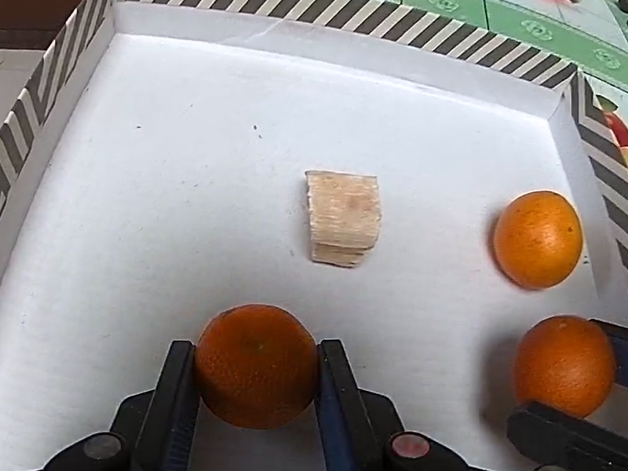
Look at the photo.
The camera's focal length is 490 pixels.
What's the beige chunk seen at 345,213's width? Answer in inches. Answer in a sentence. Answer: A gripper closing on the beige chunk seen at 345,213 needs an opening of about 0.8 inches.
How far away does the beige chunk seen at 345,213 sit from the point where this was shot? Answer in inches. Answer in a sentence. Answer: The distance from the camera to the beige chunk seen at 345,213 is 5.4 inches.
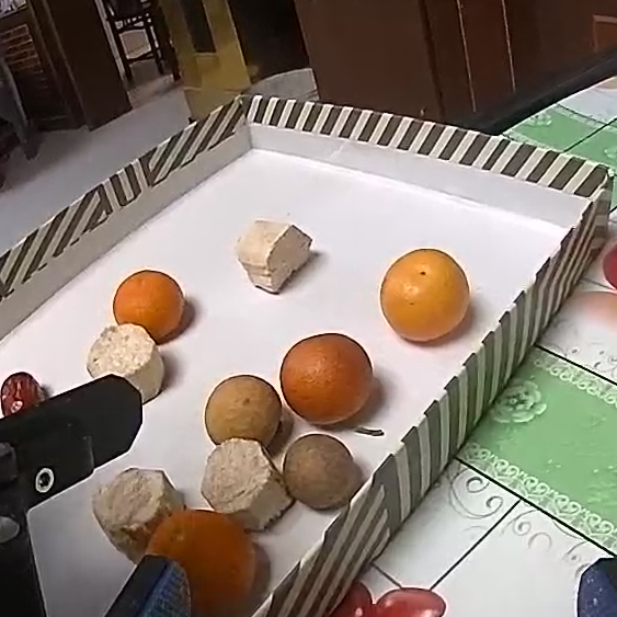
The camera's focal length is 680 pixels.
What's the small orange seen at 425,295's width? Answer in inches. Answer in a sentence. Answer: A gripper closing on the small orange seen at 425,295 needs an opening of about 1.3 inches.
How far away does the round tan fruit seen at 242,403 sit from the point where this was shot? Answer in inches. Answer in a sentence. Answer: The distance from the camera to the round tan fruit seen at 242,403 is 8.4 inches.
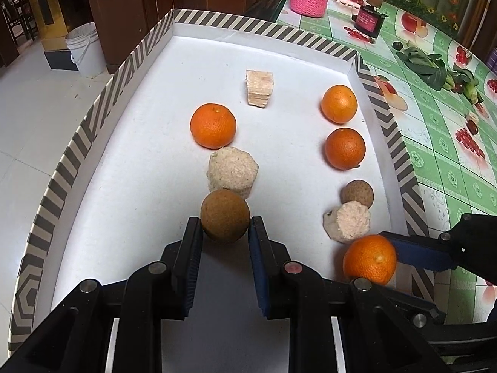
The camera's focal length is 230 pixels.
What's the brown fruit seen at 224,211's width? Answer in inches. Answer in a sentence. Answer: A gripper closing on the brown fruit seen at 224,211 needs an opening of about 1.0 inches.
How far away does the brown fruit seen at 224,211 sit from the point where this was shot? Answer in inches. Answer in a sentence. Answer: The distance from the camera to the brown fruit seen at 224,211 is 4.3 inches.
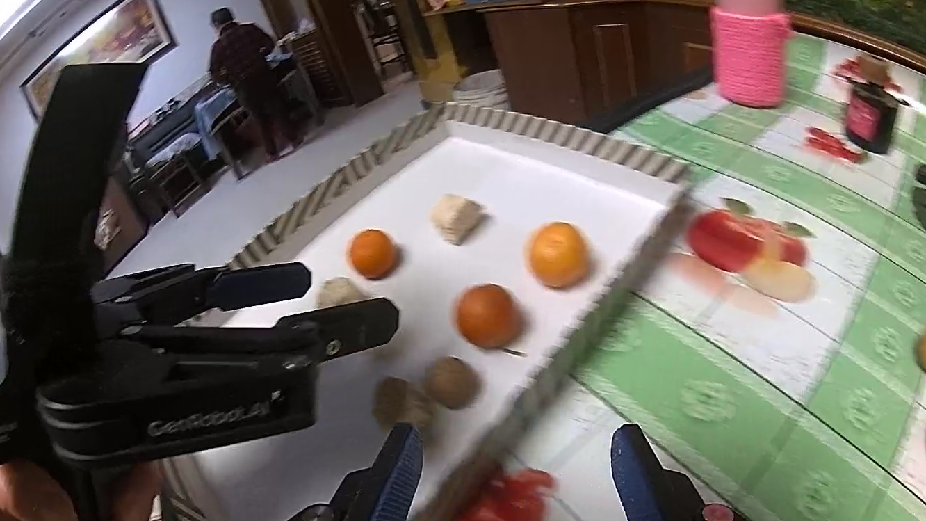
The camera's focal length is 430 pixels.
How far away does the small orange seen at 558,259 sit from the point where this was shot? Answer in inches. Answer in a sentence. Answer: The distance from the camera to the small orange seen at 558,259 is 8.4 inches.
